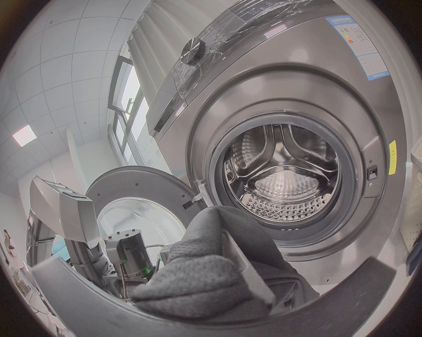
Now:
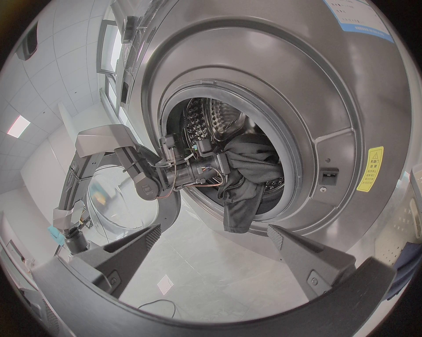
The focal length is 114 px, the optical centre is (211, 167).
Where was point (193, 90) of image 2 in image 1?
[273, 117]
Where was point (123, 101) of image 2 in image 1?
[157, 129]
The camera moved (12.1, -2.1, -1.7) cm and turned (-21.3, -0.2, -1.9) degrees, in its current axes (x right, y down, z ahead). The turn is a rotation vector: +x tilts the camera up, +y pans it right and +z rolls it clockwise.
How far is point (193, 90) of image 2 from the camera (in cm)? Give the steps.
In image 1: (273, 117)
Lens distortion: too large to triangulate
Depth by eye ~ 13.1 cm
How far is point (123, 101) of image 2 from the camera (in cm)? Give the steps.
In image 1: (157, 129)
Lens distortion: too large to triangulate
Depth by eye ~ 27.9 cm
